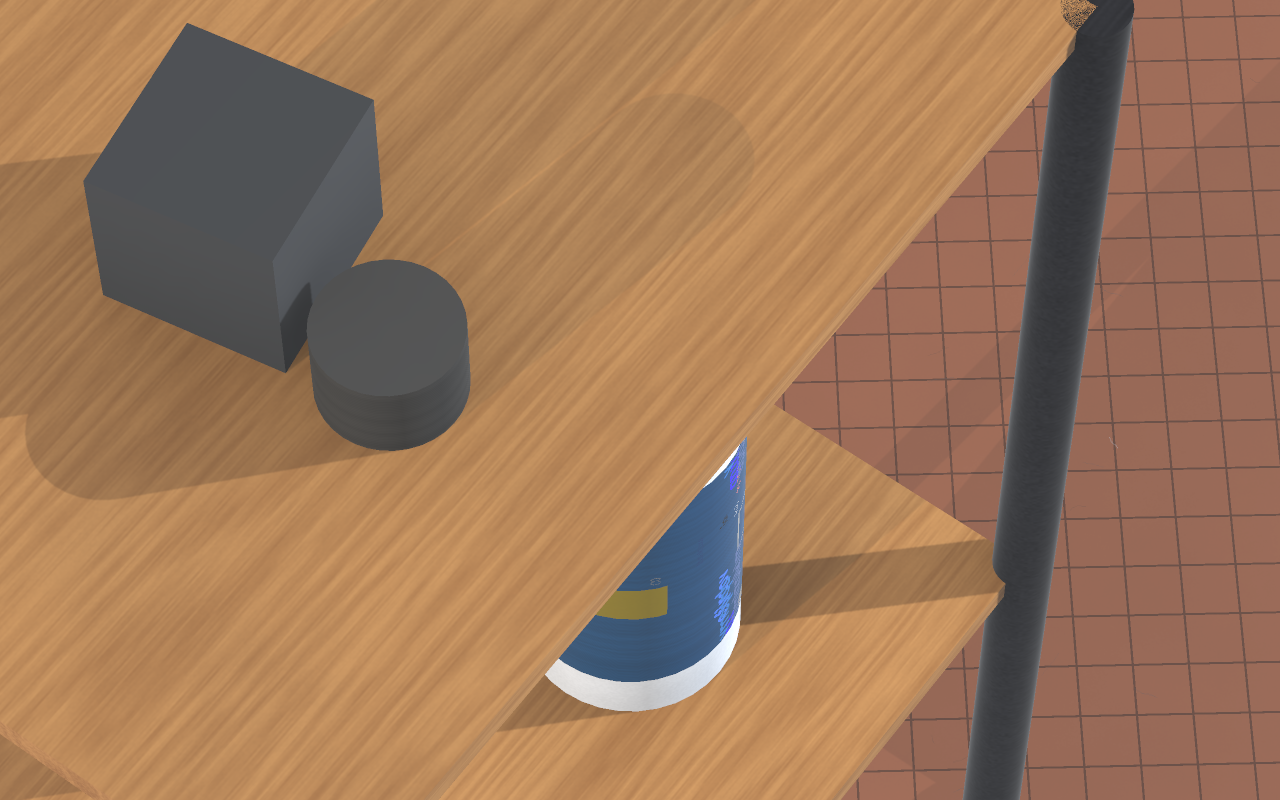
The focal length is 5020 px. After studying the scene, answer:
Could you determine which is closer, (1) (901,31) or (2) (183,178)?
(2) (183,178)

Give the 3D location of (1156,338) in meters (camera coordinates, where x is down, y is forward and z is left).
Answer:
(-0.022, 1.773, -0.182)

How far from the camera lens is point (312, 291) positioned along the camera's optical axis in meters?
0.953

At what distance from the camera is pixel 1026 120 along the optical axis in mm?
1821

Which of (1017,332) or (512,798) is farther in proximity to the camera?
(1017,332)

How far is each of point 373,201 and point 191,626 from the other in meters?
0.094

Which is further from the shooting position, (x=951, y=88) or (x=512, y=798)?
(x=512, y=798)

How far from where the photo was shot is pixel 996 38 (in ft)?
3.273

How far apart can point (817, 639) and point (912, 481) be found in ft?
1.837

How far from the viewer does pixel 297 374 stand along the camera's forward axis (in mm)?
958

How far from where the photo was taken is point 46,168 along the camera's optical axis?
3.221ft

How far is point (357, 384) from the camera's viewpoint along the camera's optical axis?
933 mm

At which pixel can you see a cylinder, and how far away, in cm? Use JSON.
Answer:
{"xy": [389, 354], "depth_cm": 93.6}

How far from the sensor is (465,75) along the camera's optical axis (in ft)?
3.258

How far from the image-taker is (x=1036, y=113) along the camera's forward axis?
182.2 centimetres

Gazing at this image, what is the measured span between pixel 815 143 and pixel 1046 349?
0.440 ft

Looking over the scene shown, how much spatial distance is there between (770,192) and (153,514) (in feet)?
0.450

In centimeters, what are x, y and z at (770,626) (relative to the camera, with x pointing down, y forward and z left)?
(5.4, 118.9, -3.1)
